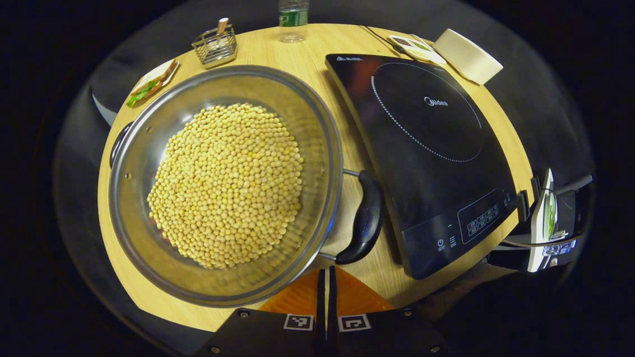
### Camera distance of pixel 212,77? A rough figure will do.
Approximately 16 centimetres.

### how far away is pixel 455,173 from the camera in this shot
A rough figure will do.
16 centimetres.

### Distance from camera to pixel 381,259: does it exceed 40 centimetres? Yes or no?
no

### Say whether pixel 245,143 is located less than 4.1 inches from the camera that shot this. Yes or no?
no

